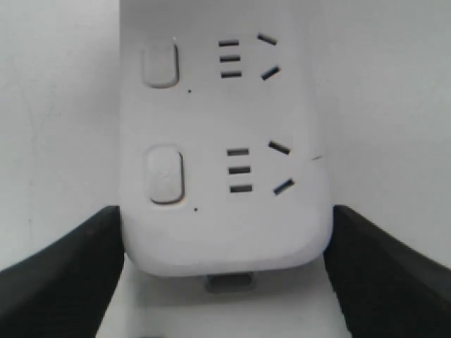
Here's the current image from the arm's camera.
In the wrist camera image, the vertical offset of the strip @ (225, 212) from the gripper's pointing line is 1.6 cm up.
Lining my fingers up with the strip takes a sideways move of 0.1 cm left.
